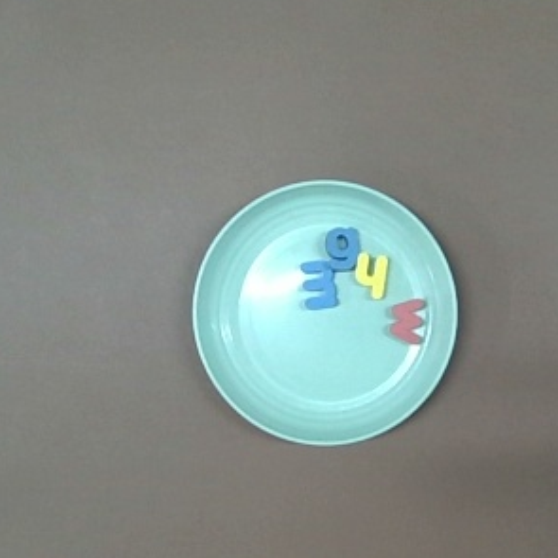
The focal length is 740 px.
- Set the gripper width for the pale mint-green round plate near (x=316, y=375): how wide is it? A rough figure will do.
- 0.20 m
